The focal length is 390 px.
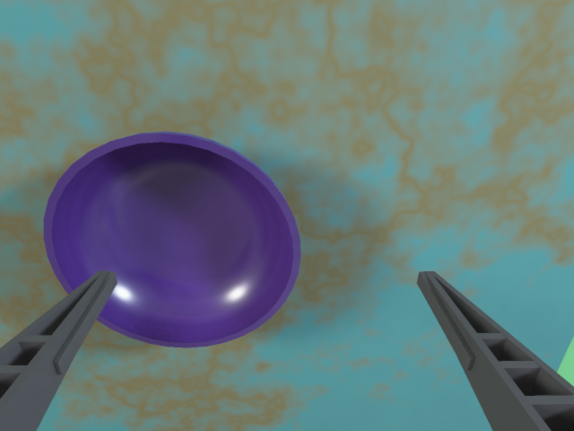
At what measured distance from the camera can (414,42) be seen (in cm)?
14.5

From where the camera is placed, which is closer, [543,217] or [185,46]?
[185,46]

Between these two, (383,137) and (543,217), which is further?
(543,217)

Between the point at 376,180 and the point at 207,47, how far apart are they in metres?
0.087

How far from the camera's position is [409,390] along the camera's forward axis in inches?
9.23

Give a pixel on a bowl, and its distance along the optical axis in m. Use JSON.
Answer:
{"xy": [175, 238], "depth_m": 0.175}

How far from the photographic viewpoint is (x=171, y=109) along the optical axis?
152 millimetres

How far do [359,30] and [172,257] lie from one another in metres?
0.123

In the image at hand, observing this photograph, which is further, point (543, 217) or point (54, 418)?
point (54, 418)

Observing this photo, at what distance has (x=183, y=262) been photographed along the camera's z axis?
0.593ft

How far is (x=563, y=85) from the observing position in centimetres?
15.4

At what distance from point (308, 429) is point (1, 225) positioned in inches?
8.14

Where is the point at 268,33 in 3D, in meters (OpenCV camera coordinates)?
(-0.007, -0.066, 0.141)

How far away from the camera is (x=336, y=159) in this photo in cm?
16.5

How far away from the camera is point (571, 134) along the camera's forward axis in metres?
0.164

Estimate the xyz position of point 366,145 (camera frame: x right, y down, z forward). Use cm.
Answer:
(3.3, -2.9, 16.2)

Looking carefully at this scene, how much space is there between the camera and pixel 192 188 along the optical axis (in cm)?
16.4

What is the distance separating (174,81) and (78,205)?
6.1 centimetres
